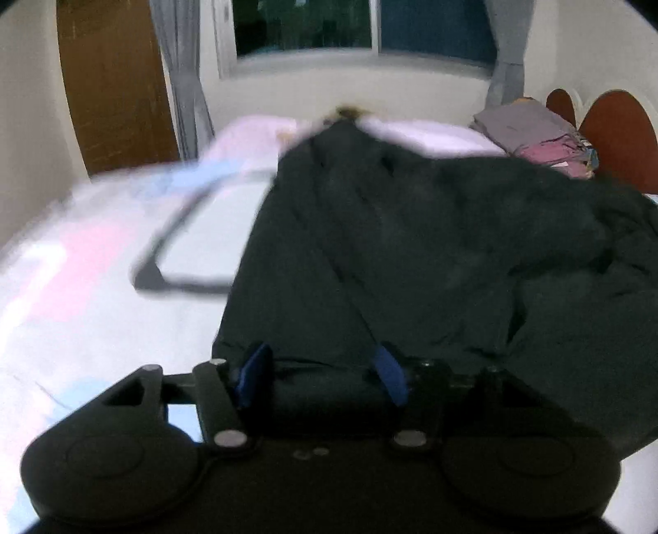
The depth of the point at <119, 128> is 1412mm.
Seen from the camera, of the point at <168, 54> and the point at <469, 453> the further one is the point at <168, 54>.
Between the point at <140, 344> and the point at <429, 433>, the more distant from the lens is the point at <140, 344>.
